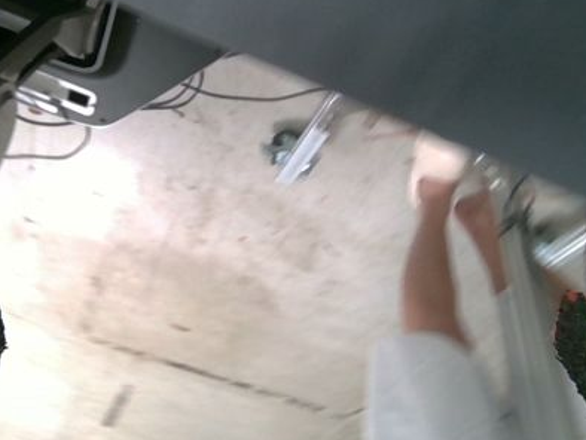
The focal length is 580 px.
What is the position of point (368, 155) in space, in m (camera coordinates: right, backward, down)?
(0.174, -1.372, -0.154)

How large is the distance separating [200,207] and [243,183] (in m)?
0.16

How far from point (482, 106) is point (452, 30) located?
0.123 feet

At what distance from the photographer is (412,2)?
20.3cm

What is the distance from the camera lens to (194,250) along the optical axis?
168.9 cm

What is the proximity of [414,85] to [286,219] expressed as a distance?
1.33m

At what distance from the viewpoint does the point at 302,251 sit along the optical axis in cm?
165.7

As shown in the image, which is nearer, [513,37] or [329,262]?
[513,37]

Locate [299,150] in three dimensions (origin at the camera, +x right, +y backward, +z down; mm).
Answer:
(13, -1319, -159)

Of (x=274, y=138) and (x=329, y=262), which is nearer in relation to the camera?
(x=274, y=138)

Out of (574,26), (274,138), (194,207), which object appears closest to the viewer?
(574,26)

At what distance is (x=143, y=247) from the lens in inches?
66.69

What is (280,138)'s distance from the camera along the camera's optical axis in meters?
1.34

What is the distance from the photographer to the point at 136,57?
80.9 cm

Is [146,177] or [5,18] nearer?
[5,18]

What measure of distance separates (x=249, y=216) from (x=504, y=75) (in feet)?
4.43

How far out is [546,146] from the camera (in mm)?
248

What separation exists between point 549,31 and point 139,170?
1344mm

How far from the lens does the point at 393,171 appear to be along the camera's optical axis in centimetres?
140.7

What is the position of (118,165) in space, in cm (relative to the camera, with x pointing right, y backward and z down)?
(-45.4, -145.0, -14.1)

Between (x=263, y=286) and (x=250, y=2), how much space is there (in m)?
1.61

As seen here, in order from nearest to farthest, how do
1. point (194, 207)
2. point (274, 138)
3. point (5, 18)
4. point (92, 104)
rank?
point (5, 18)
point (92, 104)
point (274, 138)
point (194, 207)

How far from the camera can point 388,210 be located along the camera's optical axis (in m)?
1.51
